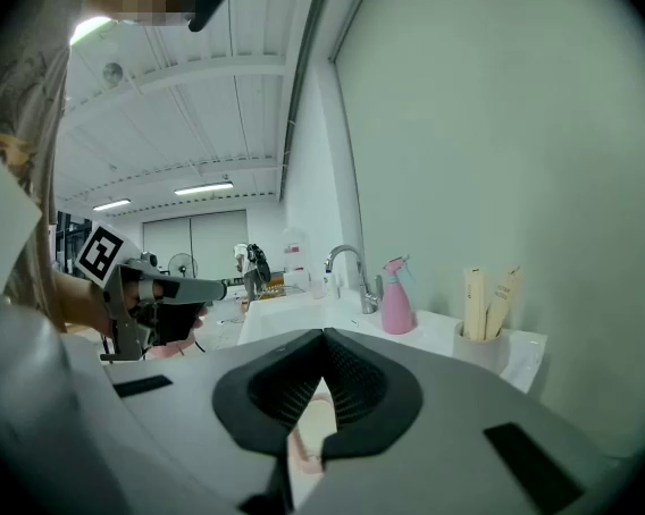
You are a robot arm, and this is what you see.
**Question:** Give me the depth of the point at 452,270. (Unit: m) Just the number.
**Answer:** 0.47

**Question:** Is it the point at 220,201 or the point at 324,285 that's closer to the camera?
**Answer:** point at 324,285

**Question:** how far the point at 324,285 from the point at 312,244
(Unit: m) Just the number.
**Answer:** 0.71

**Question:** Does the camera see the point at 307,311 from a shorter distance than the point at 312,244? (Y/N)
**Answer:** Y

